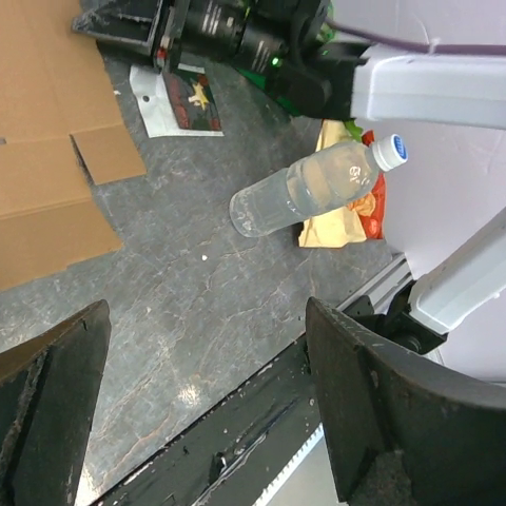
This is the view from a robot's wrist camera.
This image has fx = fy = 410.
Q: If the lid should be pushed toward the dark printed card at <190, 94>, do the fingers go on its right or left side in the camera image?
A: right
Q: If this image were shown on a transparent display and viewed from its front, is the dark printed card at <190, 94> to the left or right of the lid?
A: left
